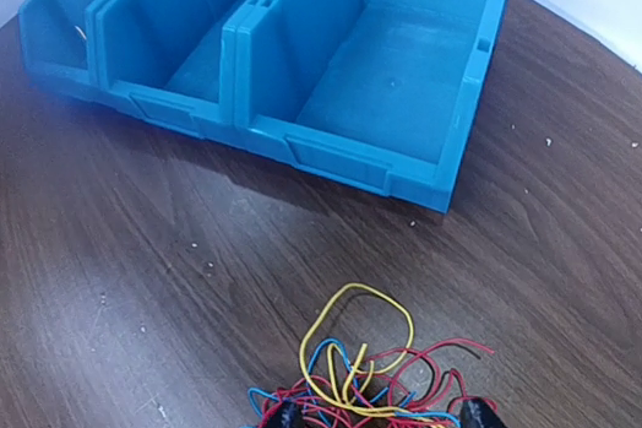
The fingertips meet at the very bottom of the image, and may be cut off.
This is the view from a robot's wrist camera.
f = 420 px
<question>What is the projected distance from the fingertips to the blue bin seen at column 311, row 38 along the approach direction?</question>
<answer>Counting only the direction the gripper points, the blue bin seen at column 311, row 38 is ahead of the jaw tips by 0.275 meters.</answer>
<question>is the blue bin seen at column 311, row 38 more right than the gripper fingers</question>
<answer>No</answer>
